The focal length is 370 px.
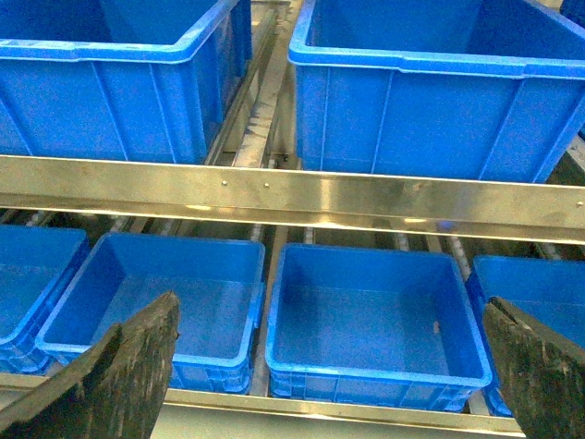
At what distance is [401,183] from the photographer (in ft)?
1.308

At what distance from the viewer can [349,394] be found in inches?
28.84

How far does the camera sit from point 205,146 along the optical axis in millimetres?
493

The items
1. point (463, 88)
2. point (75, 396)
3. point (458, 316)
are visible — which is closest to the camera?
point (75, 396)

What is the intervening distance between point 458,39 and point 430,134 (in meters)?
0.514

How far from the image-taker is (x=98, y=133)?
1.523ft

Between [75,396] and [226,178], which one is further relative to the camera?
[226,178]

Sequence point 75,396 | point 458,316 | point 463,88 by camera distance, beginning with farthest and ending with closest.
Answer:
point 458,316 > point 463,88 > point 75,396

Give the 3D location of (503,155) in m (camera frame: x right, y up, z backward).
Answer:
(0.254, 0.077, -0.441)

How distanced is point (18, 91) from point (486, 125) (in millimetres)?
546

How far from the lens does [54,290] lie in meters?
0.807

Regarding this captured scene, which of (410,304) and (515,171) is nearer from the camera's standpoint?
(515,171)

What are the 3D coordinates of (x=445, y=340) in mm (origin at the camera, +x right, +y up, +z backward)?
(344, -271, -817)

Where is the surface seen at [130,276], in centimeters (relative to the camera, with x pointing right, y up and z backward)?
(-40.9, -14.5, -92.6)

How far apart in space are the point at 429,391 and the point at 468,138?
510 millimetres

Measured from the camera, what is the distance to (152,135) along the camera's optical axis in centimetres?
46.3

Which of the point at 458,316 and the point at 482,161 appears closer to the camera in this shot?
the point at 482,161

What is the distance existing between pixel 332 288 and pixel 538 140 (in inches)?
22.85

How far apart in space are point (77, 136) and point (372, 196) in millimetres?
378

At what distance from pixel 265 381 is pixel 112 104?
605mm

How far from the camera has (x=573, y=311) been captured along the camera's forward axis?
2.836 feet

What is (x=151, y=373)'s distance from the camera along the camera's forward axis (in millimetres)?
83

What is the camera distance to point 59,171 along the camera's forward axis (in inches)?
17.64
